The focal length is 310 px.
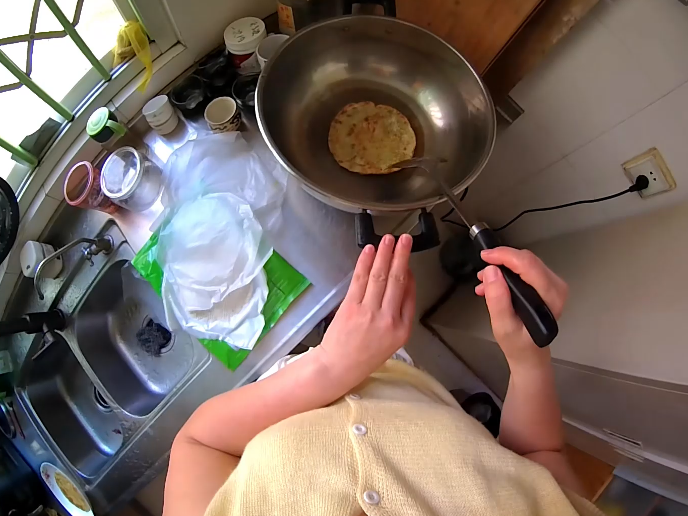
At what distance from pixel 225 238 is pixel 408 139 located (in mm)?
360

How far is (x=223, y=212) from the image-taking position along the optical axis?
0.512 metres

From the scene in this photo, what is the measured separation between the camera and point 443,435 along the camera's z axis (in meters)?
0.226

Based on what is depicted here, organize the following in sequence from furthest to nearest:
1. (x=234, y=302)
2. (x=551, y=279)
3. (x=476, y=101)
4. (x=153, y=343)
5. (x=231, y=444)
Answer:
(x=153, y=343) → (x=234, y=302) → (x=476, y=101) → (x=231, y=444) → (x=551, y=279)

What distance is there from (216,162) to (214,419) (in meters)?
0.467

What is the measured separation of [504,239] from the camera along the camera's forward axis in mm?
1076

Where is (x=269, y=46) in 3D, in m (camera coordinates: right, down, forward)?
(-0.158, -0.425, 0.508)

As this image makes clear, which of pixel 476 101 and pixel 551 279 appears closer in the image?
pixel 551 279

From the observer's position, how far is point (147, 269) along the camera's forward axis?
1.681ft

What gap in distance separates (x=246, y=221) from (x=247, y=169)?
0.122 meters

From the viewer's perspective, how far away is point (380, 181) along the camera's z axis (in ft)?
1.644

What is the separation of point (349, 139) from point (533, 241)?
82.4 cm

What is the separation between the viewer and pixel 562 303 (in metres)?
0.210

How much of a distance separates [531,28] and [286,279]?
2.101 ft

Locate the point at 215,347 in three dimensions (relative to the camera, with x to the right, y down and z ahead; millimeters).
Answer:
(-236, 165, 519)

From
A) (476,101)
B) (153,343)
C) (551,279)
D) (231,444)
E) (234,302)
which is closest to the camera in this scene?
(551,279)

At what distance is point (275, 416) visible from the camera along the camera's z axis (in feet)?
0.929

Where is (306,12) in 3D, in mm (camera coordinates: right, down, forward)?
(-88, -516, 501)

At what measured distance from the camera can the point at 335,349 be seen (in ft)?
0.985

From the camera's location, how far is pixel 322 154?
507mm

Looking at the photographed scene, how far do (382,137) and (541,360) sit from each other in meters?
0.425

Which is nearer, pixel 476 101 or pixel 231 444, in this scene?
pixel 231 444
